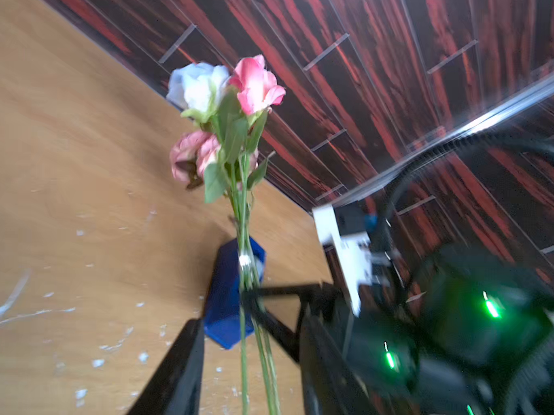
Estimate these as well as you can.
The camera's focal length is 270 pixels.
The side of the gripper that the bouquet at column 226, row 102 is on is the left.
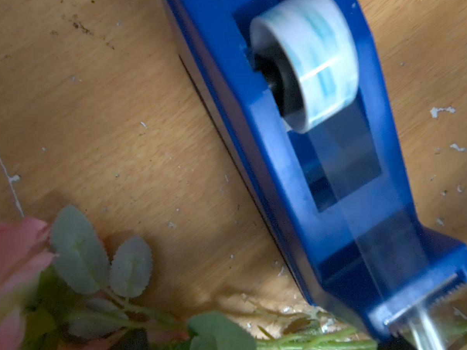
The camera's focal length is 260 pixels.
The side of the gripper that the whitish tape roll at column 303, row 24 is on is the right.
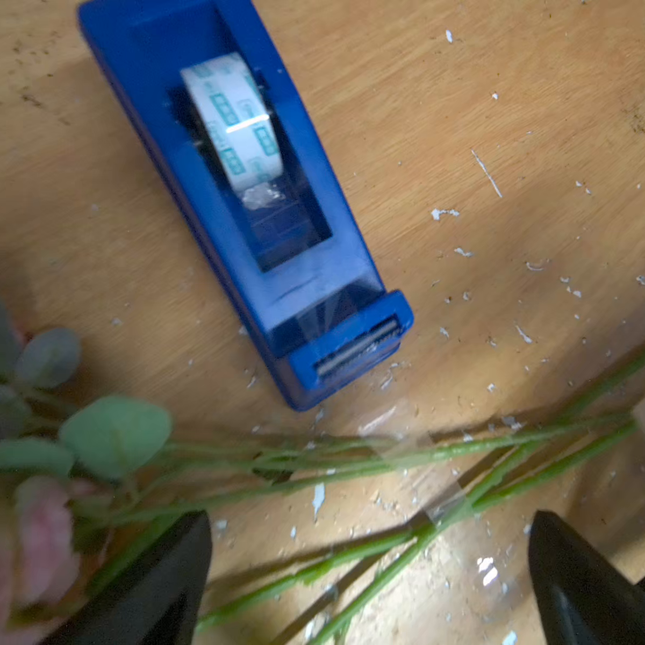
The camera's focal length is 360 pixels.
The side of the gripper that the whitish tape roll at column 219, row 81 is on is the left.
